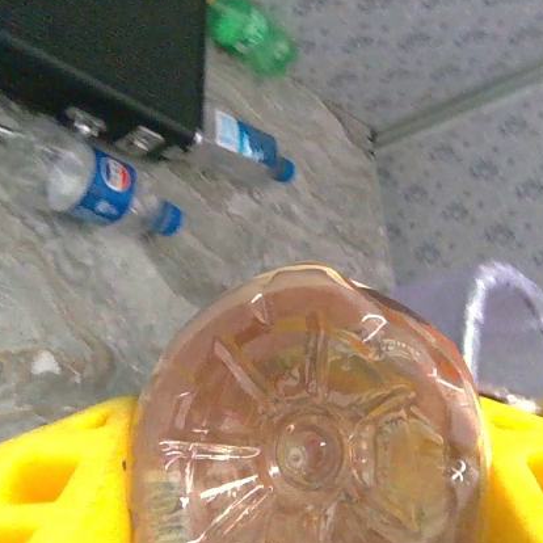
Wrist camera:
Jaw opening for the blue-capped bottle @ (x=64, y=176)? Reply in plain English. My estimate is 2.1 inches.
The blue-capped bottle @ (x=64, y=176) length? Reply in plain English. Estimated 5.8 inches.
